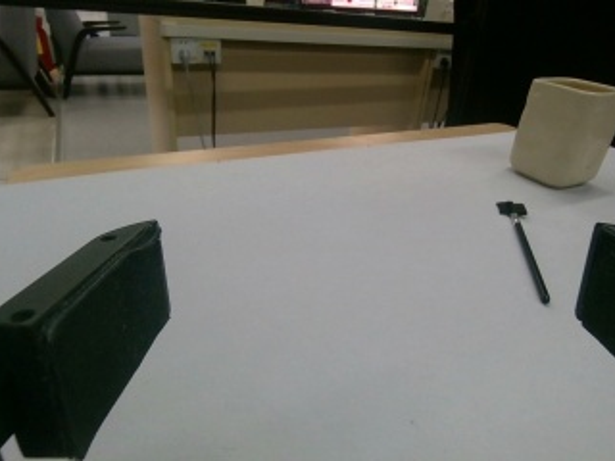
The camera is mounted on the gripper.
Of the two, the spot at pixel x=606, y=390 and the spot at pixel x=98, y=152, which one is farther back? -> spot at pixel x=98, y=152
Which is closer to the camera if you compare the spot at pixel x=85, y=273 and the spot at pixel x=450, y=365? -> spot at pixel x=85, y=273
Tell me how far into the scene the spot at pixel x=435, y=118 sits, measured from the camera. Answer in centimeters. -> 197
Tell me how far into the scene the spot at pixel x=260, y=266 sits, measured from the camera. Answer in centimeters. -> 30
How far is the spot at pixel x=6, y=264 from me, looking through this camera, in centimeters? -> 28
